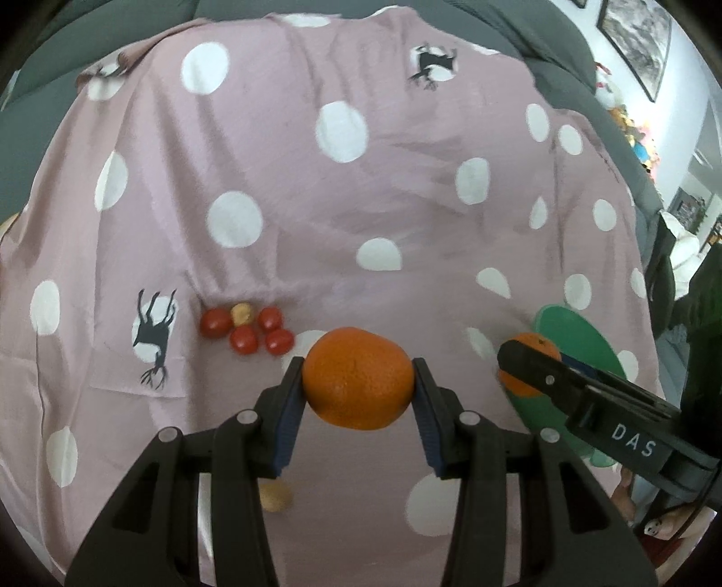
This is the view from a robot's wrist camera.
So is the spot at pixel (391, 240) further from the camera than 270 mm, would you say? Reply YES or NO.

YES

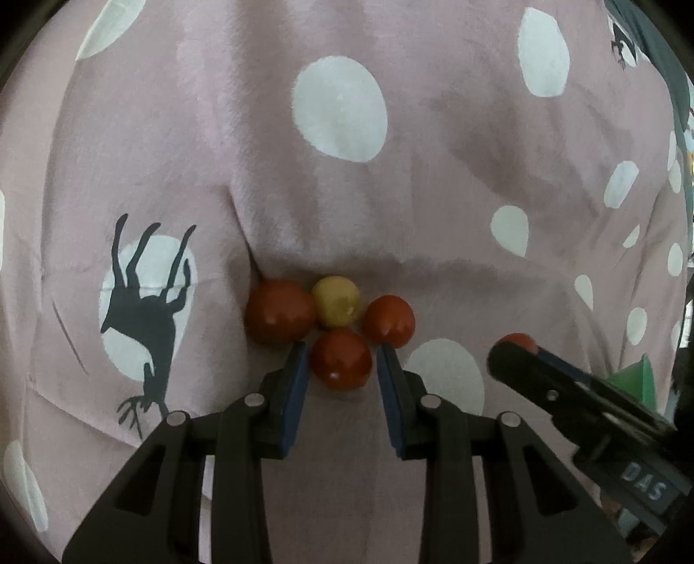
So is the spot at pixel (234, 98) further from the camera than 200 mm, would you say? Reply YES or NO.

NO

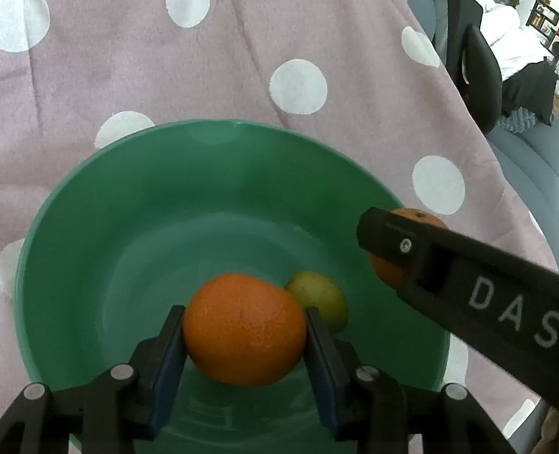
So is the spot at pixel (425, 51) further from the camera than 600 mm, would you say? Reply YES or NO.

NO

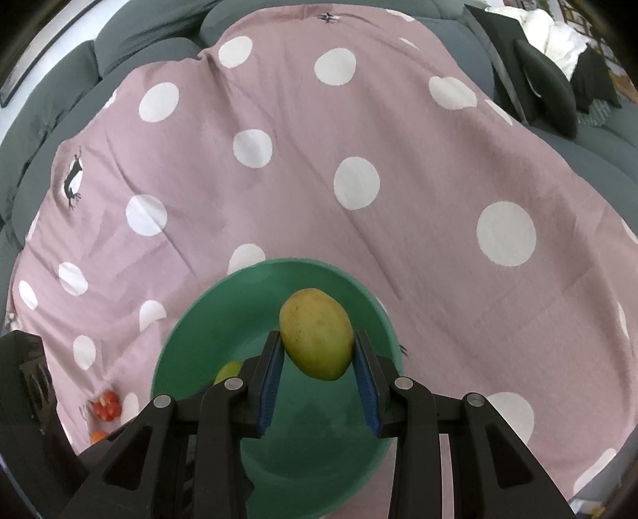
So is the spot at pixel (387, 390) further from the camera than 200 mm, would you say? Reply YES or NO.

NO

